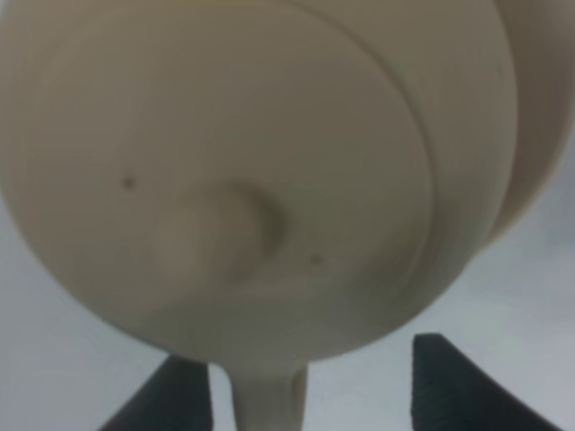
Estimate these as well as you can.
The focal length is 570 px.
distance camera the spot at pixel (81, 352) Roughly 0.187 metres.
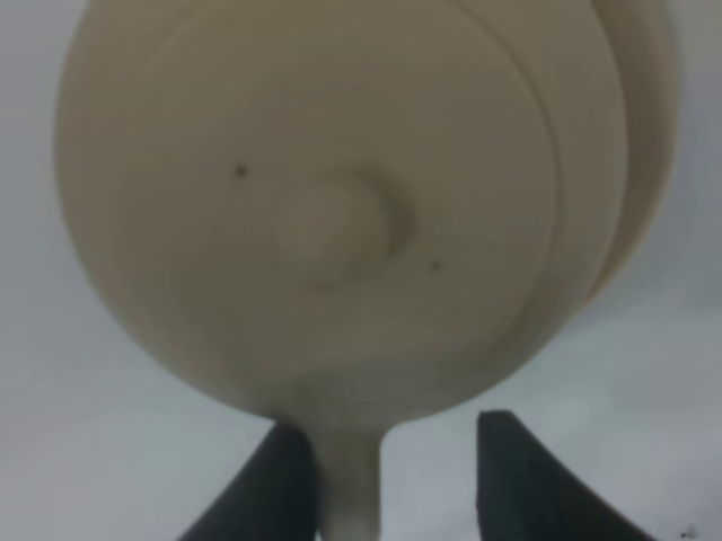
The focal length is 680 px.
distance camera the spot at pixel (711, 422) Roughly 0.167 metres.
